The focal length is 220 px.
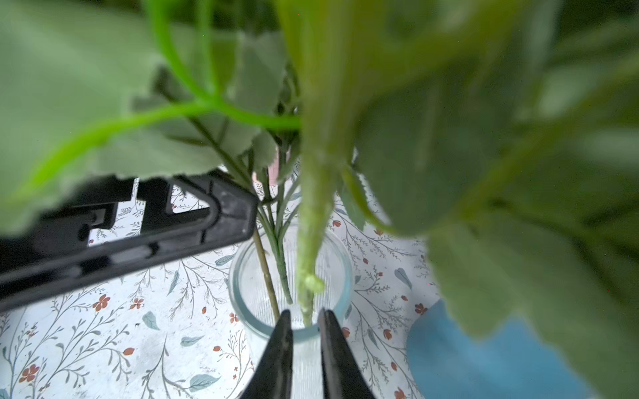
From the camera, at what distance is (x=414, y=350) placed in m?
0.248

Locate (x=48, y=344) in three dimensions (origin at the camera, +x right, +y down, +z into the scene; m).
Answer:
(-0.304, 0.167, 0.262)

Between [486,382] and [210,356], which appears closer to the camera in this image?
[486,382]

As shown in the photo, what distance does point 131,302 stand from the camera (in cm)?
29.8

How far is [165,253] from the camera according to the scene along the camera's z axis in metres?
0.069

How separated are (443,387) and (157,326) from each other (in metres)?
0.320

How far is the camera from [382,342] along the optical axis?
0.275 meters

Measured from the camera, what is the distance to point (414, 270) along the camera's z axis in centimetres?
34.3

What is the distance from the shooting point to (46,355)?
0.255 m

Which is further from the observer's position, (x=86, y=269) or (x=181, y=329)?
(x=181, y=329)

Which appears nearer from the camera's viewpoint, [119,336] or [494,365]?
[494,365]

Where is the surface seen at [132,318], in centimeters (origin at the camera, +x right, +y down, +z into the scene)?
(-22.3, 14.9, 28.5)

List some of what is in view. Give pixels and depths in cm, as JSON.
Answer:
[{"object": "blue vase", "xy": [484, 359], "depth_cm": 16.0}]

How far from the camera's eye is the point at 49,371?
245 mm

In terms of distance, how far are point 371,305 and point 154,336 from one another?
0.904ft

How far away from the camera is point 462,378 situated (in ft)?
0.600

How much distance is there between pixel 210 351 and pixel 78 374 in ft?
0.452

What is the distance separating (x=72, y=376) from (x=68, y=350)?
0.101 ft
